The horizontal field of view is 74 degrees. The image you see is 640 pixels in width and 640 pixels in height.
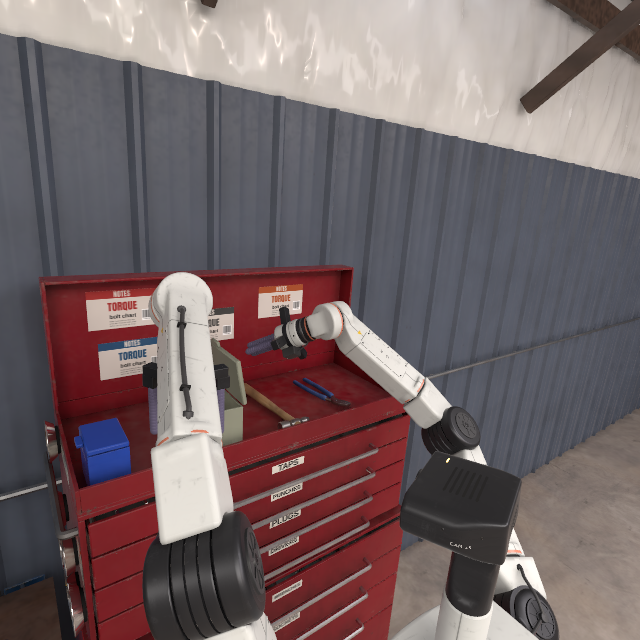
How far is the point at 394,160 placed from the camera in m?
1.759

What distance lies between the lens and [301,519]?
1.221m

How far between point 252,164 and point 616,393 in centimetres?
445.8

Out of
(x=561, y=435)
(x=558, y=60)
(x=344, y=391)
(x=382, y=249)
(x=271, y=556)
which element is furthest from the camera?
(x=561, y=435)

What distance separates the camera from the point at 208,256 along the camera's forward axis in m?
1.393

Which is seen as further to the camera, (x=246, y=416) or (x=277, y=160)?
(x=277, y=160)

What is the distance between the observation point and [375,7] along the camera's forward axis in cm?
150.8

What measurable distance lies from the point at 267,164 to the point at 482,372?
6.143 ft

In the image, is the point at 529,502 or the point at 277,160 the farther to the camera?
the point at 529,502

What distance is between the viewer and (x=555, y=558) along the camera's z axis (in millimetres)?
2625

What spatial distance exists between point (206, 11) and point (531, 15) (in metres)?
1.654

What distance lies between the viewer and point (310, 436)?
117.2 centimetres

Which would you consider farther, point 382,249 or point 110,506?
point 382,249

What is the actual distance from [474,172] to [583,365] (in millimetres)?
2294

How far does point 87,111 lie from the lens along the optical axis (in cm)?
110.4

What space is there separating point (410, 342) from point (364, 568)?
1.075m

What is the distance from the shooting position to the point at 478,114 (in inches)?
77.92

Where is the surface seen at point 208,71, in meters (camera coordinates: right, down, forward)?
(-0.330, -0.736, 1.258)

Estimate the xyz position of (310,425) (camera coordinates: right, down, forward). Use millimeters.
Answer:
(-26, 289, 1161)

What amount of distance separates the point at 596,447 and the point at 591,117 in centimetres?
291.1

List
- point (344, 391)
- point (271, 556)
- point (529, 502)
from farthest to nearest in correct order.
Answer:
point (529, 502), point (344, 391), point (271, 556)

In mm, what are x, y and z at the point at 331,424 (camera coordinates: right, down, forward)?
(33, 298, 1209)

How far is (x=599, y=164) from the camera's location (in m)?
2.786
